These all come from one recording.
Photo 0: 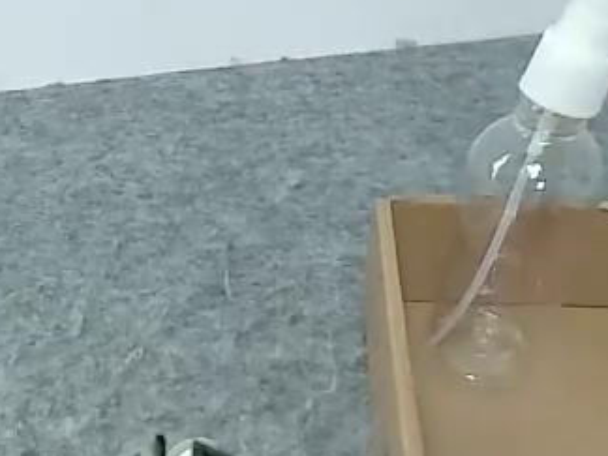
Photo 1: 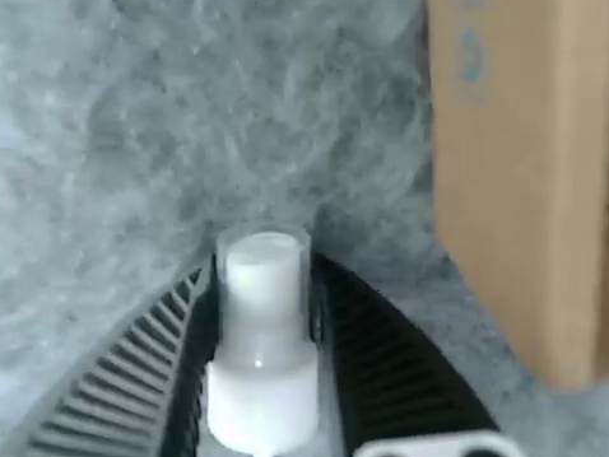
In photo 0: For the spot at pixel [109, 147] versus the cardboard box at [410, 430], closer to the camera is the cardboard box at [410, 430].
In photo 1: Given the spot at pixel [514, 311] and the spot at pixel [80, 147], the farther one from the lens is the spot at pixel [80, 147].
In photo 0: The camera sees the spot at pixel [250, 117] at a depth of 0.486 metres.
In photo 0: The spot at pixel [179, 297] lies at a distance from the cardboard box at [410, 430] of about 0.147 metres.
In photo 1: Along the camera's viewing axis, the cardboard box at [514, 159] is 0.068 metres out.
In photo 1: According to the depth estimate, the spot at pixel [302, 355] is 0.120 metres from the camera.
